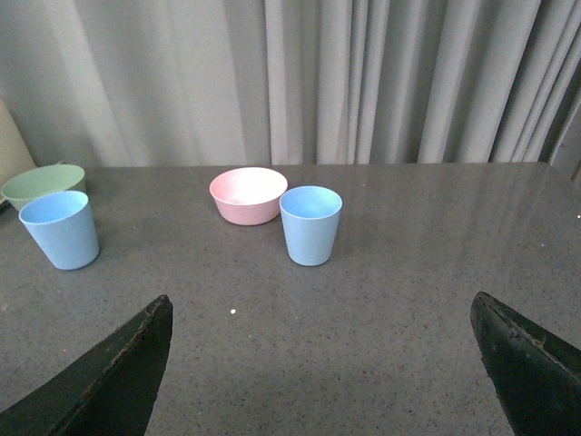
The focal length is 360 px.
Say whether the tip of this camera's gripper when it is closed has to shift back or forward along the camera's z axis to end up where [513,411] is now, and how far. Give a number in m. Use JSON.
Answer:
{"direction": "back", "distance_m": 0.017}

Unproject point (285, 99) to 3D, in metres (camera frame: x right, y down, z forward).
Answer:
(-0.009, -0.217, 0.639)

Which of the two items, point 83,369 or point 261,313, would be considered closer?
point 83,369

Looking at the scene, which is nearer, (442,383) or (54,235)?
(442,383)

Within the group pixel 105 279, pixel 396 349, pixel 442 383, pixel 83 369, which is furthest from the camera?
pixel 105 279

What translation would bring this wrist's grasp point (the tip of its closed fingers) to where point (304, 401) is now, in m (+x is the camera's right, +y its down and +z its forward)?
(0.004, 0.135, 0.215)

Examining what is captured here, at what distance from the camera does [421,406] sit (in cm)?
31.0

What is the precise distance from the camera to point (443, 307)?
1.325 ft

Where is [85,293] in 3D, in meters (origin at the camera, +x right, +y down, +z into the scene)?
(-0.245, 0.086, 0.429)

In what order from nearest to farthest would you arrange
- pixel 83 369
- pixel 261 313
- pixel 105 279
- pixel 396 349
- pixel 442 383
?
1. pixel 83 369
2. pixel 442 383
3. pixel 396 349
4. pixel 261 313
5. pixel 105 279

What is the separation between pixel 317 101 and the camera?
668 millimetres

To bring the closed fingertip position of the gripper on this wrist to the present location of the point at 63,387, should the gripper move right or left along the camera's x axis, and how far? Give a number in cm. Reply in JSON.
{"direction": "left", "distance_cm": 4.9}

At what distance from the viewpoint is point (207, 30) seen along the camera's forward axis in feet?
1.908

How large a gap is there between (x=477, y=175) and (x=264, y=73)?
0.434 metres

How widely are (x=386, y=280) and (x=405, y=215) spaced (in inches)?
6.25

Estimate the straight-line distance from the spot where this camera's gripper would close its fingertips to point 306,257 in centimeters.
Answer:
35.6

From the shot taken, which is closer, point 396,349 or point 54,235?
point 396,349

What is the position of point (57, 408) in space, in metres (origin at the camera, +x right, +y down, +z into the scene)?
(-0.039, 0.031, 0.061)

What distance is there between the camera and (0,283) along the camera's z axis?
445 millimetres

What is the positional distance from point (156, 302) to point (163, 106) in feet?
2.186

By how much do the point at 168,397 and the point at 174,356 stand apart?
1.68 inches

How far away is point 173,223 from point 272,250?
0.168m

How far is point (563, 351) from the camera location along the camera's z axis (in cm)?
7.4

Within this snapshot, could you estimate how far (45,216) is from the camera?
46.0 centimetres

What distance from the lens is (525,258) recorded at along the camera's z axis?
1.553 ft

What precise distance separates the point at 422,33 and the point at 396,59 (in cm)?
5.5

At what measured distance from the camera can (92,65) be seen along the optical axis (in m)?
0.613
